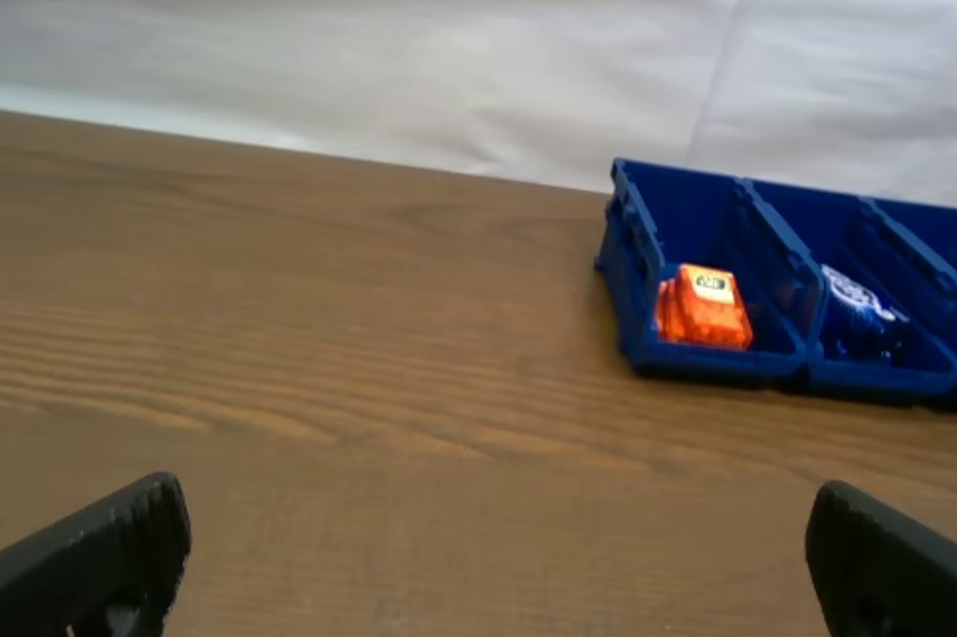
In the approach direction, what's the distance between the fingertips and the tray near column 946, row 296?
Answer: Around 29.3 centimetres forward.
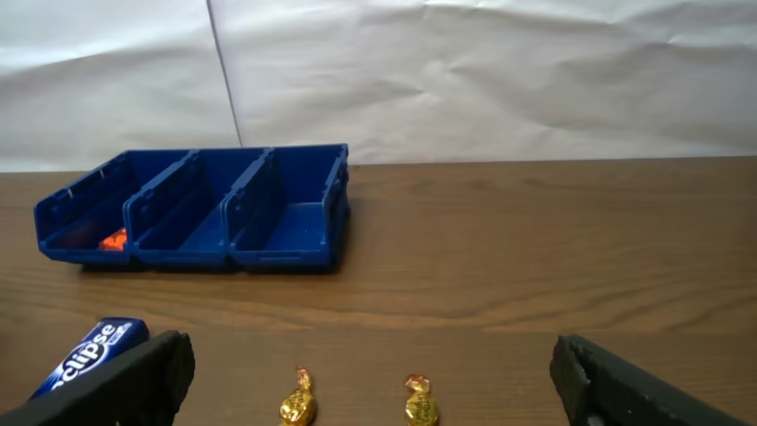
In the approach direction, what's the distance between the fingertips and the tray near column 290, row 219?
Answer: Around 34.6 centimetres forward.
